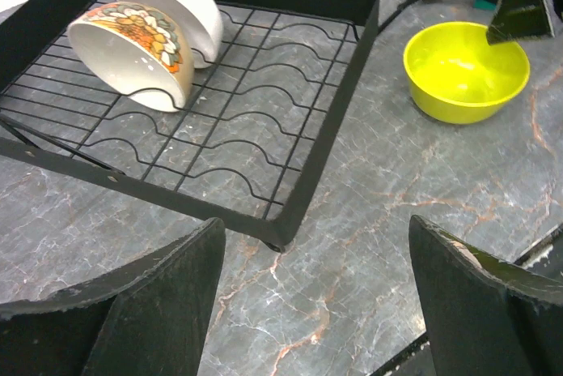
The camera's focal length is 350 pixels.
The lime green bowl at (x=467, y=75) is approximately 4.3 inches in width.
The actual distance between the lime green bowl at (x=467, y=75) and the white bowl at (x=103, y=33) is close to 14.1 inches.
